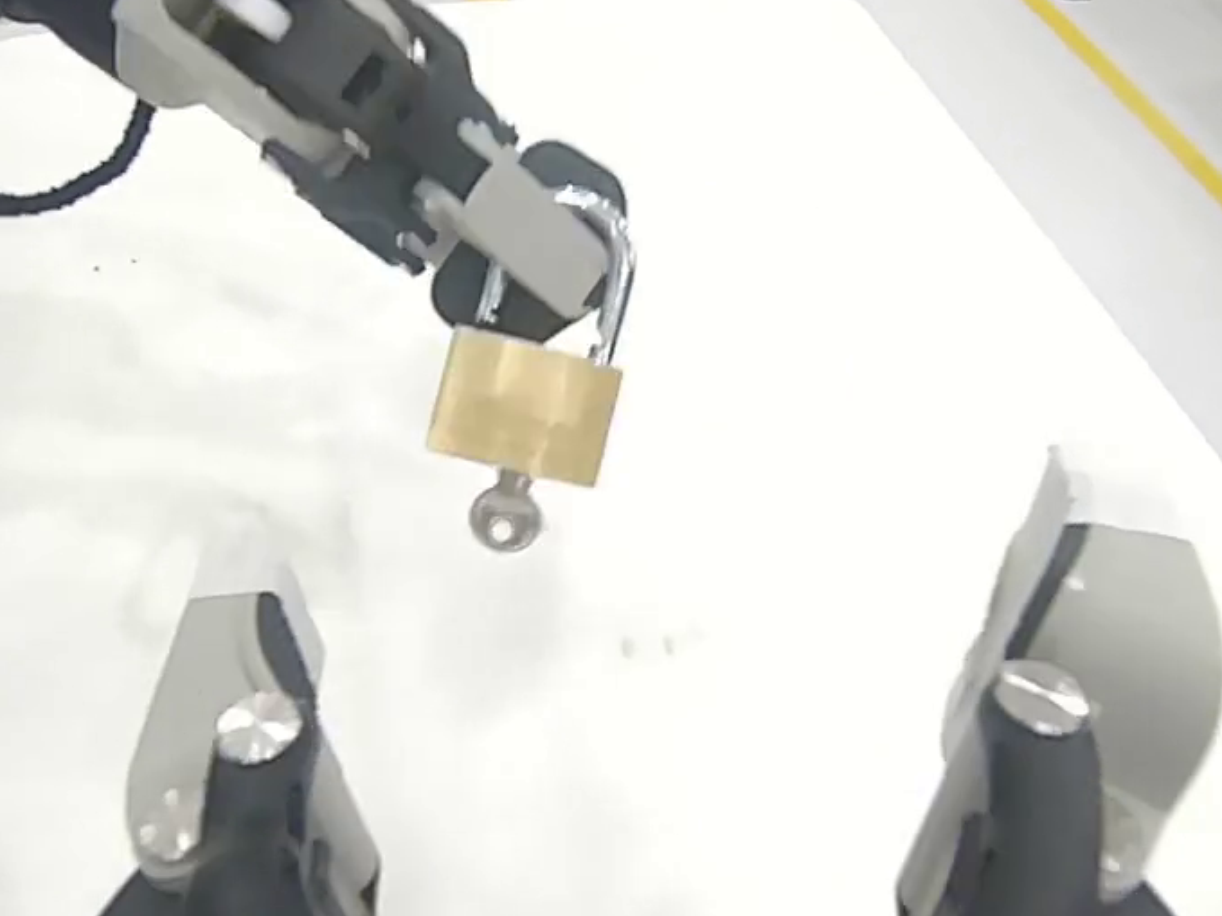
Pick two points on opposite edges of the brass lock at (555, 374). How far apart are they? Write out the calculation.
Real span ~ 4.3 cm
Opposite edges: (450, 348), (618, 391)
Span in pixels = sqrt((618 - 450)**2 + (391 - 348)**2) = 173 px
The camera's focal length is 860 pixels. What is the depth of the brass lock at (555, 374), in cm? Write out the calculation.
Distance = focal length * real span / span in pixels = 860 * 4.3 / 173 = 21.4 cm
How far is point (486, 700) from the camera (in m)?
0.323
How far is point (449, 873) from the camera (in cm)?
28.9
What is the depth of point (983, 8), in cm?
232.8
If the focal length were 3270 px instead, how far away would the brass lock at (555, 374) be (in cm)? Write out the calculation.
Distance = focal length * real span / span in pixels = 3270 * 4.3 / 173 = 81.3 cm
